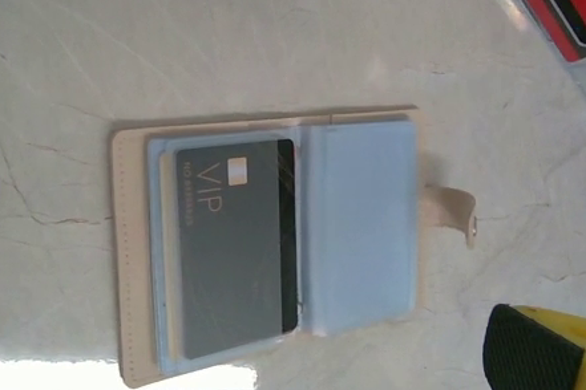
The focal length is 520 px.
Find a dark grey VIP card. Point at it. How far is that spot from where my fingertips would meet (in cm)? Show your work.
Where the fingertips would meet: at (229, 334), depth ≈ 9.3 cm
Dark grey VIP card: at (234, 187), depth ≈ 21.3 cm
Forward = object depth - fingertip depth = 21.3 - 9.3 = 12.0 cm
Right of the fingertips ≈ 0.3 cm
Down from the fingertips ≈ -1.5 cm
Straight-line distance = √(forward² + right² + down²) = √(12.0² + 0.3² + (-1.5)²) = 12.1 cm
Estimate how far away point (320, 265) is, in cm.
23.4
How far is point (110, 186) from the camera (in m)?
0.200
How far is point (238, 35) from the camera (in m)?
0.218
